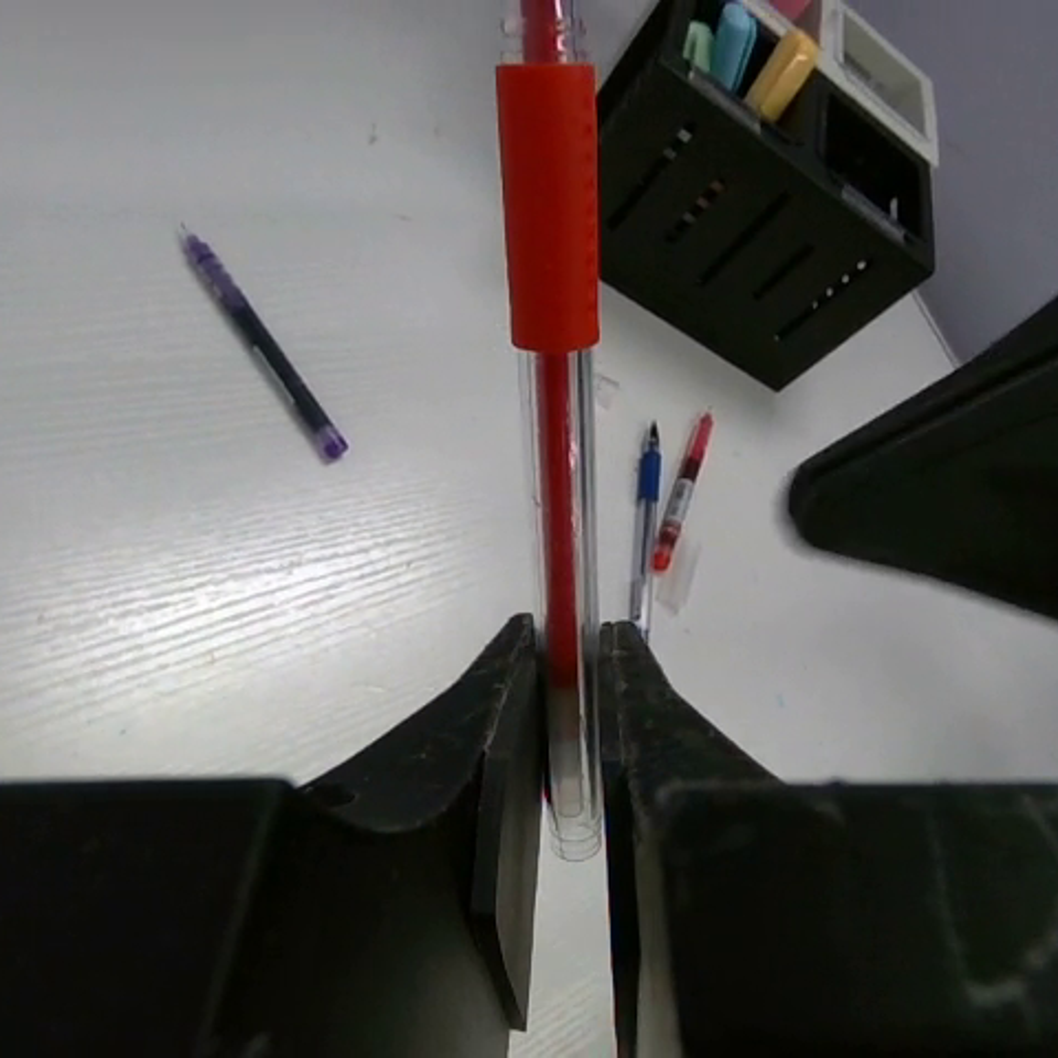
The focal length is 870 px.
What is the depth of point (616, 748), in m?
0.089
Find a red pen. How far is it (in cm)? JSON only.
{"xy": [682, 490], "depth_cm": 46.6}
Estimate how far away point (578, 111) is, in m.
0.083
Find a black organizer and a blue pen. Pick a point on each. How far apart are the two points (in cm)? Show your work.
Black organizer: at (765, 236), depth ≈ 46.6 cm
Blue pen: at (741, 38), depth ≈ 45.2 cm
Difference across the image ≈ 10.2 cm
Depth difference = 46.6 − 45.2 = 1.4 cm
Distance = √(difference across the image² + depth difference²) = √(10.2² + 1.4²) = 10.3 cm
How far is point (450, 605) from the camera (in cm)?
37.0
